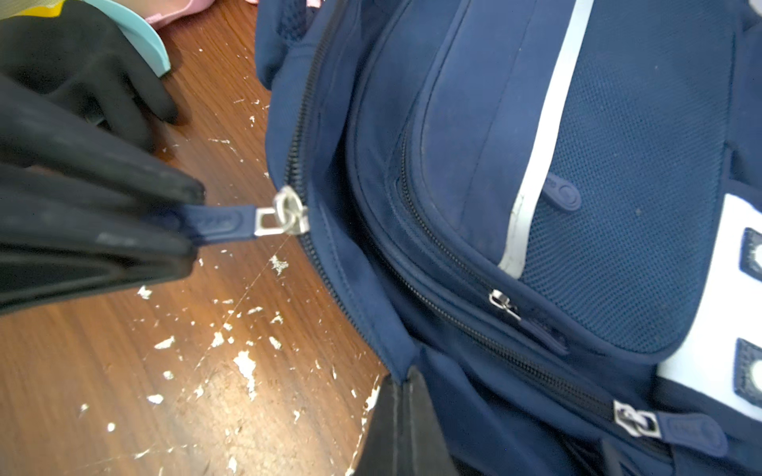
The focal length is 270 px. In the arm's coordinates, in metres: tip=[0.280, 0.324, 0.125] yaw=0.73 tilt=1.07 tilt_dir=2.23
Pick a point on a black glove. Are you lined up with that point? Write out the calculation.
Black glove: at (70, 55)
Spot straight below the gripper: (359, 407)
Gap right in the picture ≈ -0.237 m
Gap up in the picture ≈ 0.205 m
Picture right, in the arm's axes = (cos(yaw), sin(yaw)) = (cos(0.73), sin(0.73)) = (0.745, 0.667)
Picture up, in the arm's axes = (-sin(yaw), cos(yaw)) = (-0.667, 0.745)
Move = gap right × picture right + gap up × picture up = -0.237 × (0.745, 0.667) + 0.205 × (-0.667, 0.745) = (-0.313, -0.005) m
Target = tip + move = (0.280, 0.324) + (-0.313, -0.005) = (-0.033, 0.319) m
Distance to move = √((-0.313)² + (-0.005)²) = 0.313 m
Lined up (within 0.02 m)? 0.313 ≥ 0.02, so no
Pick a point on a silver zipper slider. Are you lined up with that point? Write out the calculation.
Silver zipper slider: at (498, 300)
Spot straight below the gripper: (359, 407)
Gap right in the picture ≈ 0.053 m
Gap up in the picture ≈ 0.033 m
Picture right, in the arm's axes = (cos(yaw), sin(yaw)) = (cos(0.73), sin(0.73)) = (0.745, 0.667)
Picture up, in the arm's axes = (-sin(yaw), cos(yaw)) = (-0.667, 0.745)
Move = gap right × picture right + gap up × picture up = 0.053 × (0.745, 0.667) + 0.033 × (-0.667, 0.745) = (0.017, 0.060) m
Target = tip + move = (0.280, 0.324) + (0.017, 0.060) = (0.297, 0.384) m
Distance to move = √(0.017² + 0.060²) = 0.062 m
Lined up (within 0.02 m)? 0.062 ≥ 0.02, so no
